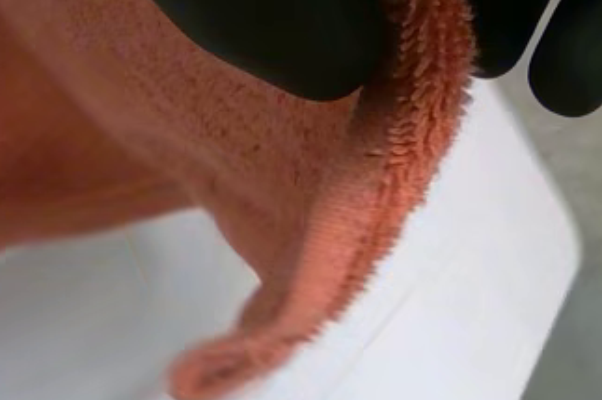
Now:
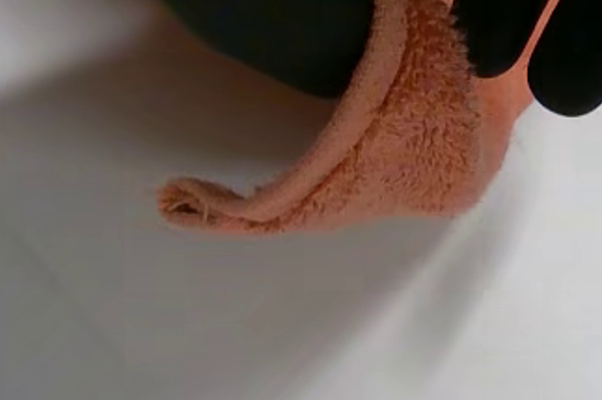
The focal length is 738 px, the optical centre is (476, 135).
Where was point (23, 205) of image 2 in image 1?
out of view
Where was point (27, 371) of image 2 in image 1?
out of view
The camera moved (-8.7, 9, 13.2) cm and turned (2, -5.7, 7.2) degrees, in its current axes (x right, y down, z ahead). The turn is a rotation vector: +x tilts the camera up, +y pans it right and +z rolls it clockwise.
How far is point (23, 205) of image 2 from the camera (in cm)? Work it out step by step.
Same point in image 1: out of view, so can't triangulate
Depth ≈ 13.7 cm
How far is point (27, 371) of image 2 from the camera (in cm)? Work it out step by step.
Same point in image 1: out of view, so can't triangulate
Depth ≈ 12.3 cm
